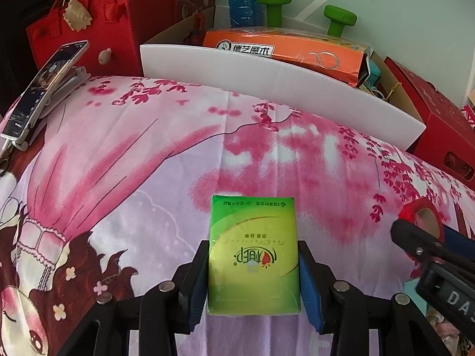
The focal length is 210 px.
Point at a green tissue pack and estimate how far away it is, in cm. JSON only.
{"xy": [253, 264], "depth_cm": 9.8}
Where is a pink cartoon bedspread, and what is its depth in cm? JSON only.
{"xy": [104, 204], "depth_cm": 13.2}
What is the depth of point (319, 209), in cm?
16.2
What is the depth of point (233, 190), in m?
0.156
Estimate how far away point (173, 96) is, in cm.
20.1
